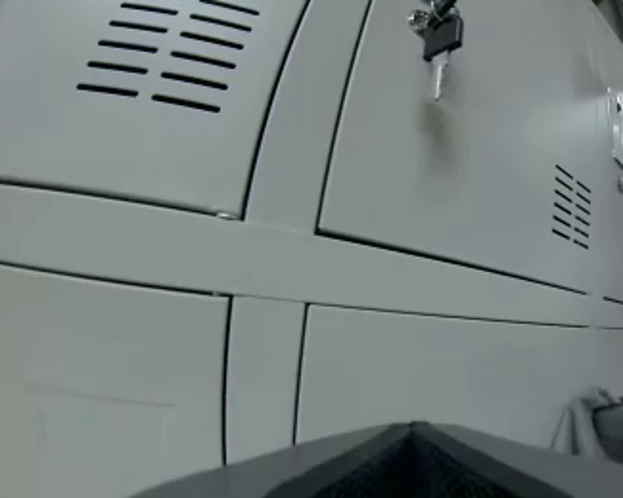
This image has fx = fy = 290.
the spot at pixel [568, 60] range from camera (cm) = 19.4
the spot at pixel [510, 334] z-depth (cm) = 15.2
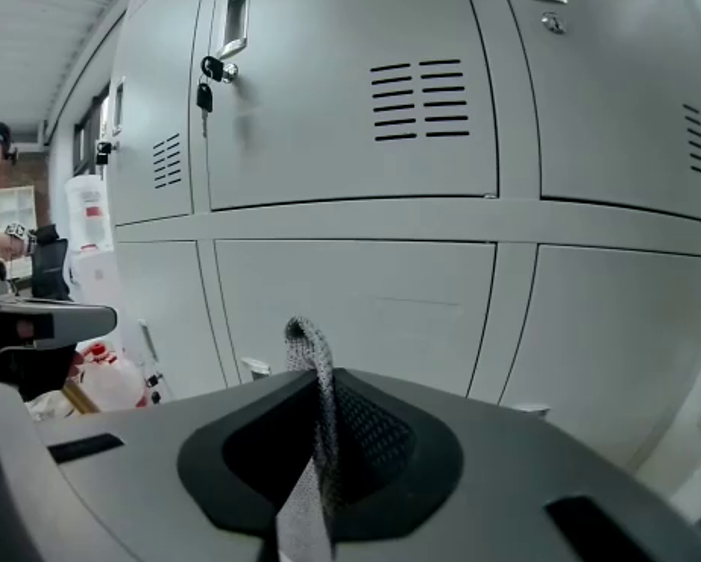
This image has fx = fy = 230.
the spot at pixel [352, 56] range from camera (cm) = 13.0
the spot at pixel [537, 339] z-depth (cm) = 15.8
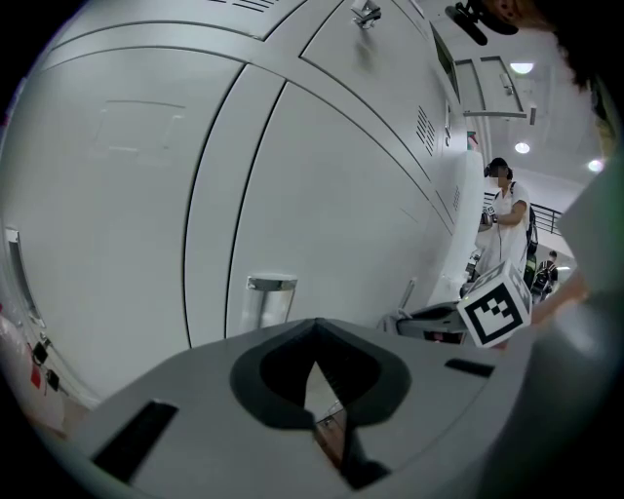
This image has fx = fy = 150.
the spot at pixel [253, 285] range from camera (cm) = 10.2
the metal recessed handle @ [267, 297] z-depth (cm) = 11.1
